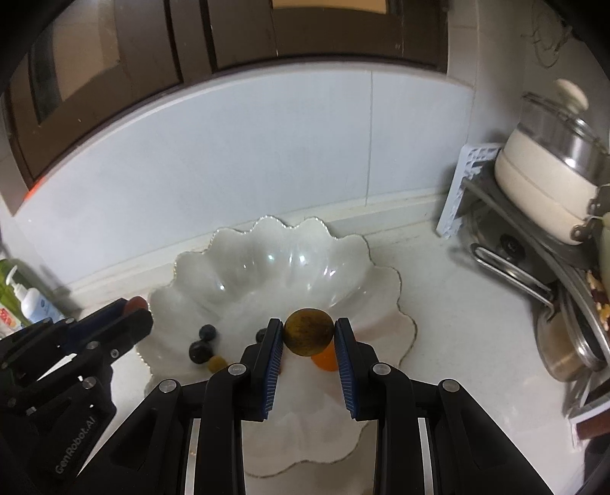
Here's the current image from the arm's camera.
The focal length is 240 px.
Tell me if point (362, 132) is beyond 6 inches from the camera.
yes
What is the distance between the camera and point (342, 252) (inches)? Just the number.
10.8
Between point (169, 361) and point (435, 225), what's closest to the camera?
point (169, 361)
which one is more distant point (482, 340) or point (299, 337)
point (482, 340)
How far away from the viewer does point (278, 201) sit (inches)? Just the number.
11.8
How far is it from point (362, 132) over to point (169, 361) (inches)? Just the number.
13.8
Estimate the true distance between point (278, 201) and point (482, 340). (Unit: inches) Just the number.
12.9
